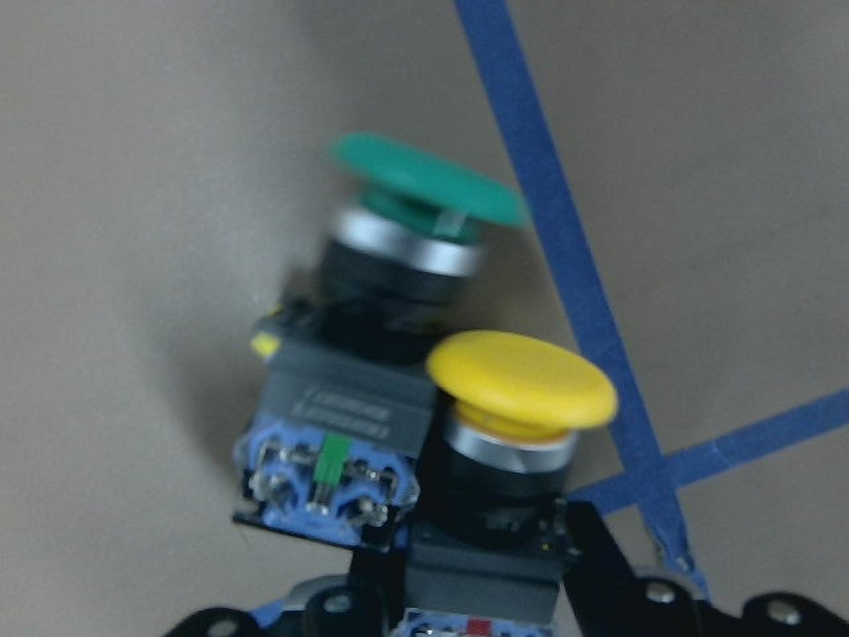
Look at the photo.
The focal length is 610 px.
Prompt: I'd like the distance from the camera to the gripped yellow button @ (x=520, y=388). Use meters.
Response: Roughly 0.128 m.

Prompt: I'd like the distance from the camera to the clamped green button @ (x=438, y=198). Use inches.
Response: Roughly 5.1 in.

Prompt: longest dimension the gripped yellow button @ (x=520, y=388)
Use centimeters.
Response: Roughly 4.2 cm.

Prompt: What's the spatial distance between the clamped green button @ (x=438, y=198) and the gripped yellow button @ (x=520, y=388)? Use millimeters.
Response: Roughly 43 mm.

